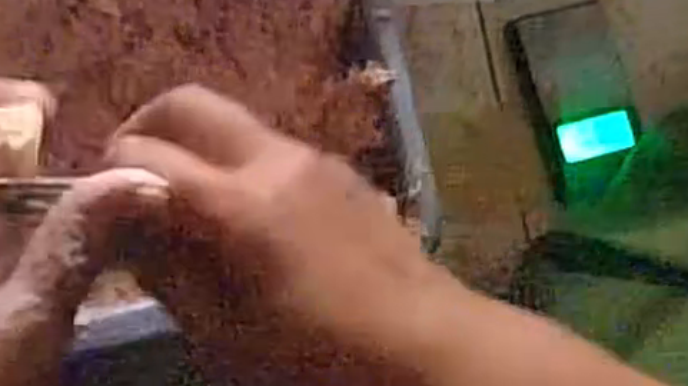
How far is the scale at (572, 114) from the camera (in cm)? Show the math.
Edges: (543, 10), (600, 194)
True size ≈ 11.3 cm
Size in the image = sqrt((600 - 543)^2 + (194 - 10)^2) = 193 px
Focal length ≈ 970 px
Distance from the camera = focal length * true size / size in the image = 970 * 11.3 / 193 = 56.8 cm
